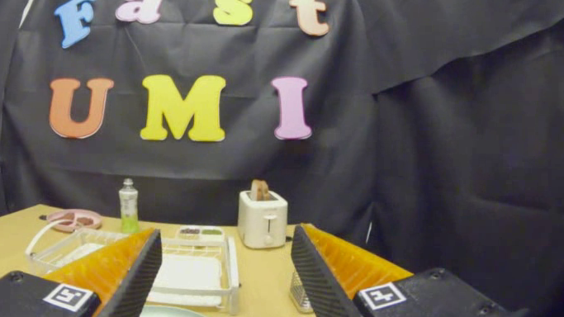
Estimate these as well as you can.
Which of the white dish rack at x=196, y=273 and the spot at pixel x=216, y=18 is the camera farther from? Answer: The spot at pixel x=216, y=18
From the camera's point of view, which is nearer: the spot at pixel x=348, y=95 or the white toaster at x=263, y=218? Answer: The white toaster at x=263, y=218
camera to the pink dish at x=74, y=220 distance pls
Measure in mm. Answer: 695 mm
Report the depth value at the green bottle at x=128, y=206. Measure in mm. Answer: 733 mm
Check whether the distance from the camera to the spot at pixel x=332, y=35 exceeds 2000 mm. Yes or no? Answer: No
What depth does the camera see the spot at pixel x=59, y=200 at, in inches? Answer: 33.2 in
